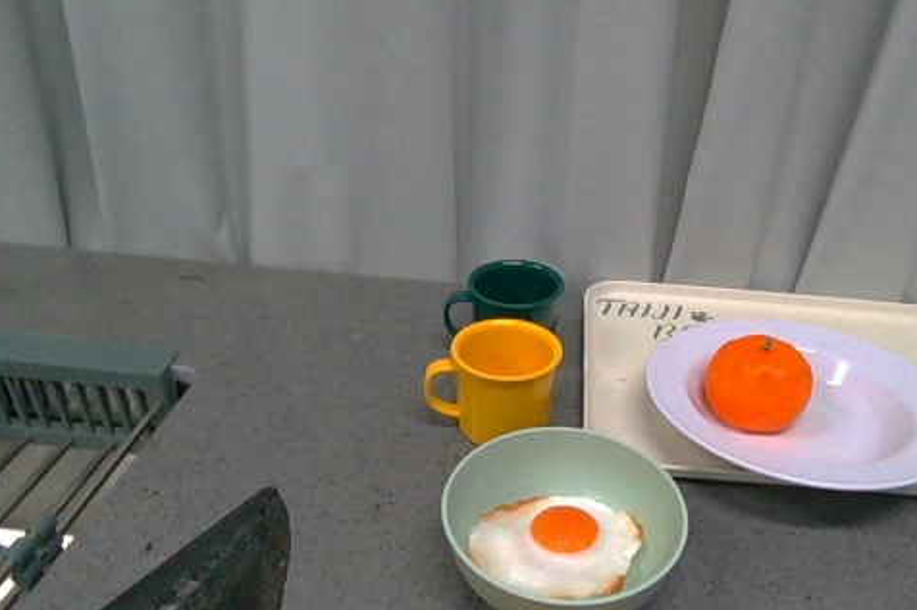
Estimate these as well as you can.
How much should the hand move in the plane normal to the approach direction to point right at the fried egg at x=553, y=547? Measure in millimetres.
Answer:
Right by 2 mm; down by 235 mm.
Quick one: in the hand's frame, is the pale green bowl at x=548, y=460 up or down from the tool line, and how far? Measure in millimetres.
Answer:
Down by 217 mm.
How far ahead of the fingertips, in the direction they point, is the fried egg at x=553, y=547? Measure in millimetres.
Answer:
Around 250 mm.
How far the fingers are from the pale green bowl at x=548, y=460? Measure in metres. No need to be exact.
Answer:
Around 0.38 m.
